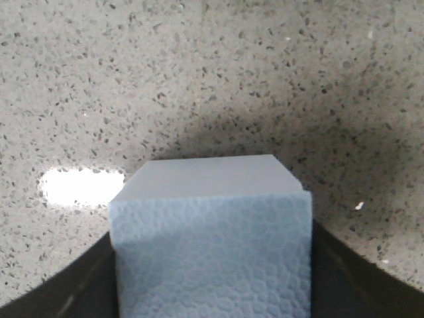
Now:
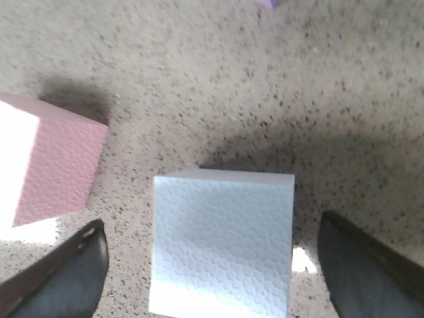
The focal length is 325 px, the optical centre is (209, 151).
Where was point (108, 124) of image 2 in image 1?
out of view
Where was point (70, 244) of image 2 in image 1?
on the gripper
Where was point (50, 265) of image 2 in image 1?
on the gripper
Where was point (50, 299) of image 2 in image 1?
on the gripper
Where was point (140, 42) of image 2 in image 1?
out of view
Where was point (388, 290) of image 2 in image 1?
on the gripper
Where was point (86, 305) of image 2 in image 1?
on the gripper
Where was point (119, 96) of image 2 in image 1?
out of view
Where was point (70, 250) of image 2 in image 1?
on the gripper
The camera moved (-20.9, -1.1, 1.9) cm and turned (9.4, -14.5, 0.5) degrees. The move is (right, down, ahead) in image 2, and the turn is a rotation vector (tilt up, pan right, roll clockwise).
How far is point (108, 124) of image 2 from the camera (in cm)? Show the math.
Match in image 1: out of view, so can't triangulate
Depth by eye ≈ 21.8 cm
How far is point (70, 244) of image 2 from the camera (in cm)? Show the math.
Match in image 1: it moves with the camera, so can't triangulate
Depth by eye ≈ 9.6 cm
